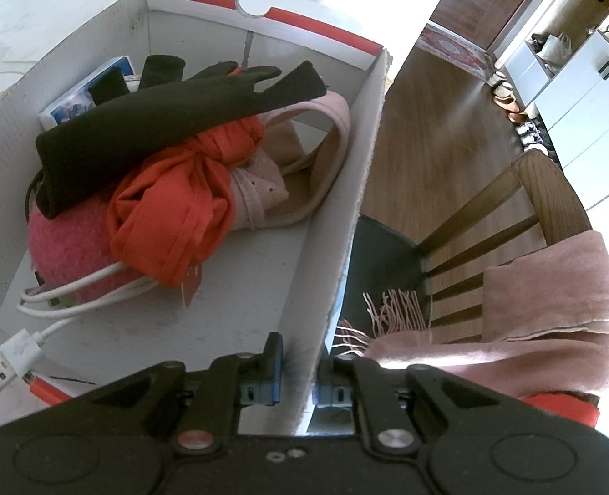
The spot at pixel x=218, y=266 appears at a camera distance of 23 cm.
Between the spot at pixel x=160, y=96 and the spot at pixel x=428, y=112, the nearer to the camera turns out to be the spot at pixel x=160, y=96.
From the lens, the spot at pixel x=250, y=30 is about 23 cm away.
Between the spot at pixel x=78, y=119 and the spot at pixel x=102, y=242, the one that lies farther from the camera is the spot at pixel x=102, y=242.
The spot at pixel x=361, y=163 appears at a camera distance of 16 cm.
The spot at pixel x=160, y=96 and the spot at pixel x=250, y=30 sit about 15 cm from each other.
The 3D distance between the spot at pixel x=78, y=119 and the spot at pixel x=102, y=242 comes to 6 cm.
